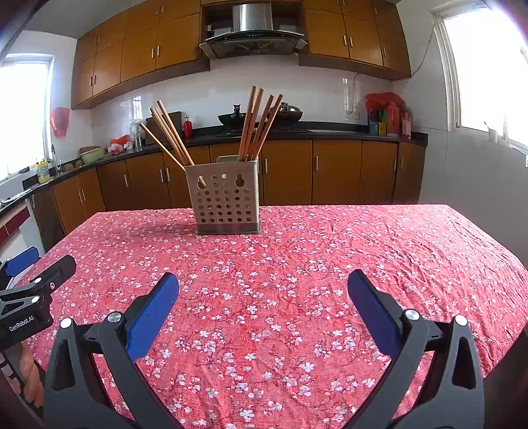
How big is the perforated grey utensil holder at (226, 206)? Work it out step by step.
Real span: about 15.2 cm
Opposite edges: (221, 156), (224, 234)
Apparent span = sqrt((224 - 221)^2 + (234 - 156)^2) = 78 px
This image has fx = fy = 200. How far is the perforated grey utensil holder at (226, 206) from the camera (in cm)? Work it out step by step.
Depth = focal length * real span / apparent span = 200 * 15.2 / 78 = 39.0 cm
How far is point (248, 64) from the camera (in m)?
1.560
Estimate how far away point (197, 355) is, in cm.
16.3
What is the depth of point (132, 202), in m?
1.501
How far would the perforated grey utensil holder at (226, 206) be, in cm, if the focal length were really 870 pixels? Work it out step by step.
Depth = focal length * real span / apparent span = 870 * 15.2 / 78 = 169.5 cm
